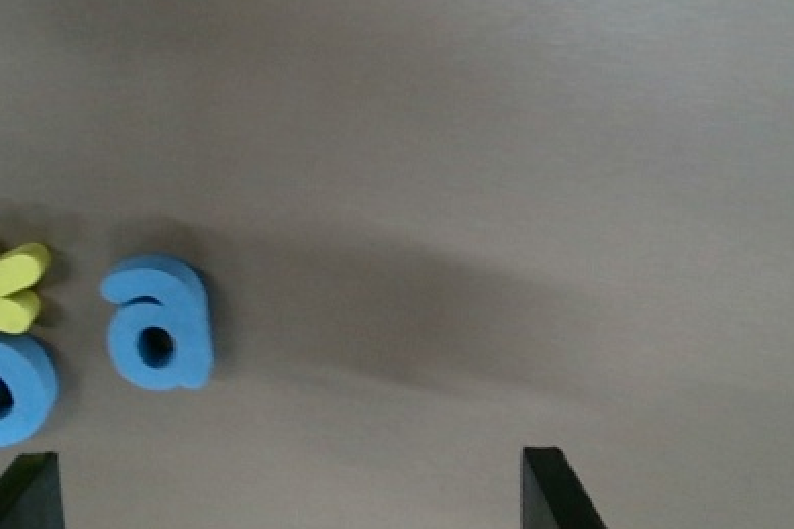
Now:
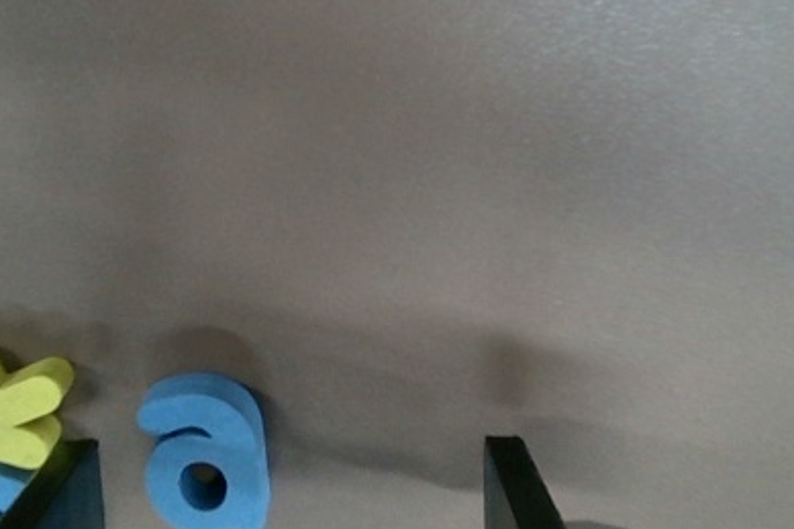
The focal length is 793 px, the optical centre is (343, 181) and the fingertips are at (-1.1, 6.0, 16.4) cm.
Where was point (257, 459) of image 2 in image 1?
[202, 324]
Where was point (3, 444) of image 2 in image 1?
out of view
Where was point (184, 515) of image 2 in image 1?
[139, 371]
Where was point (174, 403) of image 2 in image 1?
[131, 275]
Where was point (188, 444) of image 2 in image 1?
[143, 311]
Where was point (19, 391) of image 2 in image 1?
[5, 267]
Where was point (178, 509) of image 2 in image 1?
[134, 366]
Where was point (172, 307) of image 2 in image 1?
[138, 204]
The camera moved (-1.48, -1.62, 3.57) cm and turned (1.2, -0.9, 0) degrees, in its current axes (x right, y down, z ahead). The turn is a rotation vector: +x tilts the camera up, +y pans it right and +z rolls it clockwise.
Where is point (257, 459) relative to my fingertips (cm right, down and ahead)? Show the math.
Same point in image 1: (202, 324)
Lens distortion: small
Without the rotation = (202, 324) rotated by (-1.2, 0.9, 0) degrees = (214, 341)
Disparity in y = 341 − 459 = -118 px
Pixels from centre = 341 − 181 = 160 px
Depth = (focal length × move down − pixels from centre × move ahead) / disparity = (793 × (-1.62) − 160 × 3.57) / (-118) = (-1284.66 − 571.2) / (-118) = -1855.86 / (-118) = 15.7 cm
Right of the camera = (x − centre x) × depth / focal length = (257 − 343) × 15.7 / 793 = -1.7 cm
Down from the camera = (y − centre y) × depth / focal length = (459 − 181) × 15.7 / 793 = 5.5 cm
Offset = (right, down, depth) − fingertips = (-1.7, 5.5, 15.7) − (-1.1, 6.0, 16.4) = (-0.6, -0.5, -0.7) cm
Is that point where the fingertips would close? yes
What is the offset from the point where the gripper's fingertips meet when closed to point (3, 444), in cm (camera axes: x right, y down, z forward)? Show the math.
Same point in image 1: out of view, so can't triangulate
Depth by eye ≈ 15.6 cm
Right of the camera = (x − centre x) × depth / focal length = (3 − 343) × 15.6 / 793 = -6.7 cm
Down from the camera = (y − centre y) × depth / focal length = (444 − 181) × 15.6 / 793 = 5.2 cm
Offset = (right, down, depth) − fingertips = (-6.7, 5.2, 15.6) − (-1.1, 6.0, 16.4) = (-5.6, -0.8, -0.8) cm
Is that point where the fingertips would close? no
